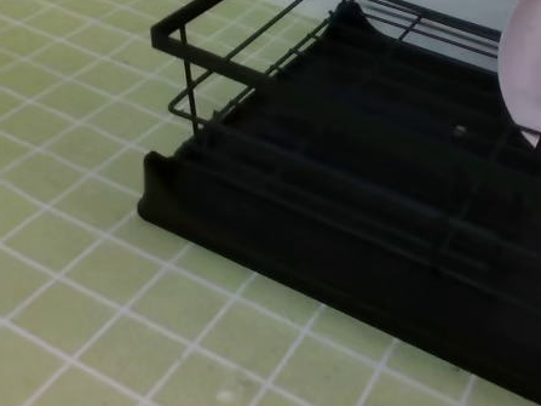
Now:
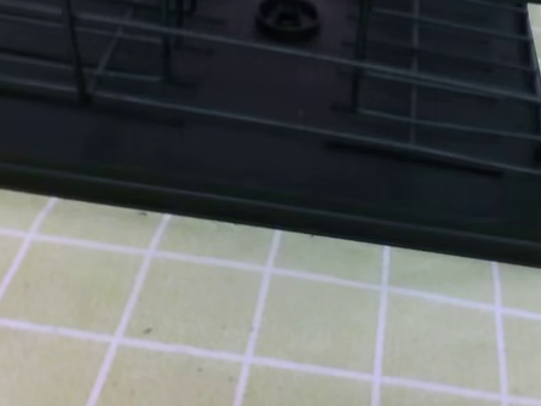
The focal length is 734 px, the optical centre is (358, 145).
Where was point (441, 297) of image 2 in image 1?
out of view
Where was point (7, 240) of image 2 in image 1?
[365, 366]
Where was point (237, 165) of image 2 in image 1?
[533, 348]
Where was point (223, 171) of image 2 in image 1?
[521, 351]
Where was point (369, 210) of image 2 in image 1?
out of view
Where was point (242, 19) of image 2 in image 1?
out of view
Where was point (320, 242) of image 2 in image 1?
out of view
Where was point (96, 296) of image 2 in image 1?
out of view
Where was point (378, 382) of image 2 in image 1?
out of view
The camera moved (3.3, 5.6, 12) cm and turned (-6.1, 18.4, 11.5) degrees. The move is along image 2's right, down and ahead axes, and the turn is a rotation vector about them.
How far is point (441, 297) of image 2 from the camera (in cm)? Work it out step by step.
Same point in image 1: out of view, so can't triangulate
Estimated depth ≈ 32.7 cm
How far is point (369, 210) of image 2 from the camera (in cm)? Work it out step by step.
Same point in image 1: out of view, so can't triangulate
Estimated depth ≈ 34.6 cm
